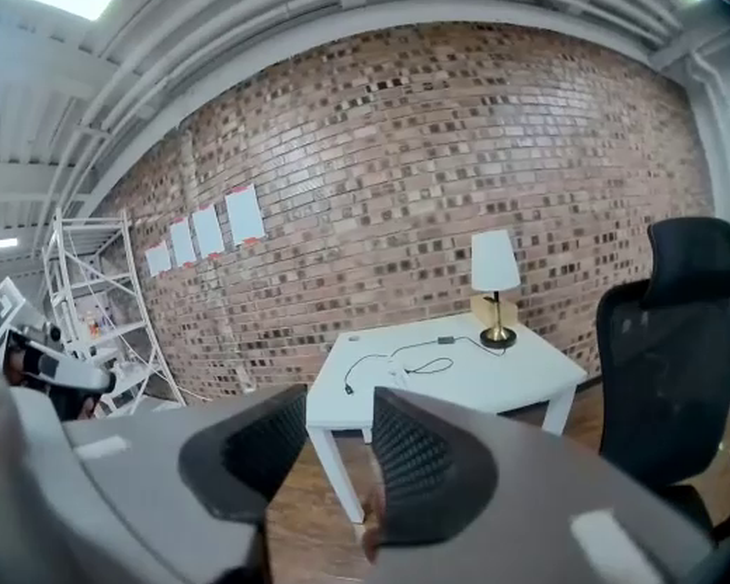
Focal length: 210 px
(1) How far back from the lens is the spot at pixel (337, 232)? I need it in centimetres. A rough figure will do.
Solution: 98 centimetres
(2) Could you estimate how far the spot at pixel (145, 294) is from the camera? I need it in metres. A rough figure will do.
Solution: 1.22 metres
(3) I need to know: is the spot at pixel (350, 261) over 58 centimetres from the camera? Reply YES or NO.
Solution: YES
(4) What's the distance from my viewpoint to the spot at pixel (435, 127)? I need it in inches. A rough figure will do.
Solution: 32 inches
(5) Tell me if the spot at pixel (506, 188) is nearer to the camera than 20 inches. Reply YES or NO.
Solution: NO
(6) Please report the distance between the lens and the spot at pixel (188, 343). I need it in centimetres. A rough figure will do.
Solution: 125 centimetres
